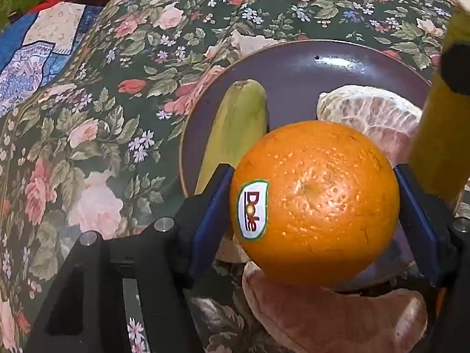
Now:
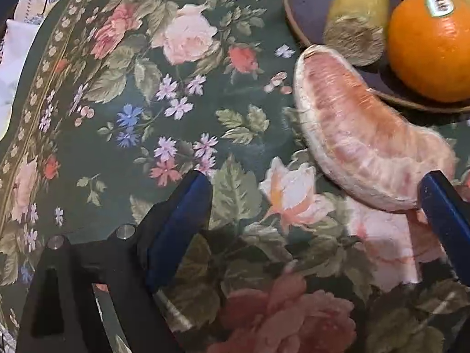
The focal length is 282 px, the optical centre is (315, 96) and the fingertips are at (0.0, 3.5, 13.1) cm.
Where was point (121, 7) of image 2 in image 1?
[40, 163]
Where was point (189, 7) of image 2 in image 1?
[94, 176]
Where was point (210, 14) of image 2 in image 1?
[114, 183]
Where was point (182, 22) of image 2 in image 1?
[91, 195]
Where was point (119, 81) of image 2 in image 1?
[52, 260]
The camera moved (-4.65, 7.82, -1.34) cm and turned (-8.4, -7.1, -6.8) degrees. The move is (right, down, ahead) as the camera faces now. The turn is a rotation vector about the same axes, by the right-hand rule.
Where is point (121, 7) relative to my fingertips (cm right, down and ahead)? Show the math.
Same point in image 1: (40, 163)
Lens distortion: too large to triangulate
Depth by eye: about 18.2 cm
Right of the camera: about -15.9 cm
Down from the camera: about -7.3 cm
Offset = (right, down, depth) - fingertips = (-15.9, -7.3, 18.2) - (0.0, 3.5, 13.1) = (-15.9, -10.8, 5.1) cm
If I closed now, would that point be between the fingertips? no
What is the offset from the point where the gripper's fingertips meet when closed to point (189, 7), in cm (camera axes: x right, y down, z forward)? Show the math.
Same point in image 1: (94, 176)
Lens distortion: too large to triangulate
Depth by eye: about 18.2 cm
Right of the camera: about -9.1 cm
Down from the camera: about -6.4 cm
Offset = (right, down, depth) - fingertips = (-9.1, -6.4, 18.2) - (0.0, 3.5, 13.1) = (-9.1, -9.9, 5.1) cm
If I closed now, would that point be between the fingertips? no
